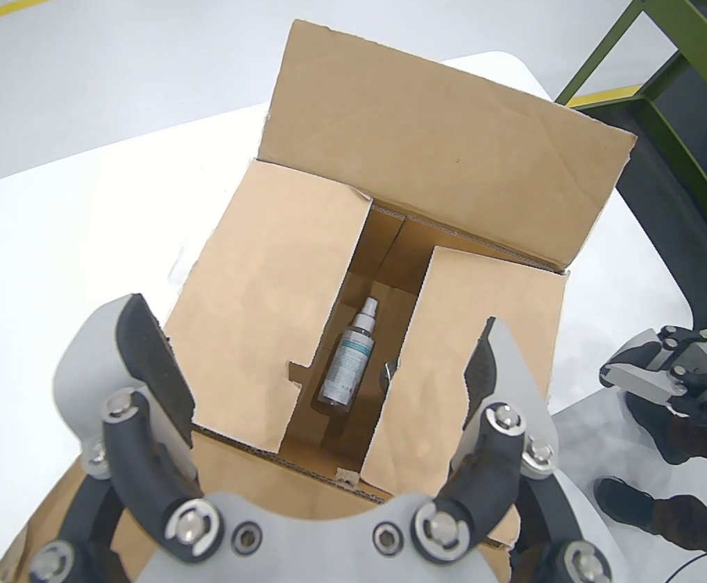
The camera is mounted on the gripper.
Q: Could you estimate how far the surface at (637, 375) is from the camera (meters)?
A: 0.266 meters
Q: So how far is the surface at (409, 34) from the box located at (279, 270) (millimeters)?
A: 1847 millimeters
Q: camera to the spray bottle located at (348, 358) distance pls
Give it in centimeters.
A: 36.6 centimeters
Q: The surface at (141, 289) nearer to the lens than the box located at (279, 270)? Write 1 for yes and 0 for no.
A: 0
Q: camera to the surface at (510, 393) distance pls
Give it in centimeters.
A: 9.5 centimeters
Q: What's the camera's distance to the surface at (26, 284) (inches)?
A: 15.1 inches
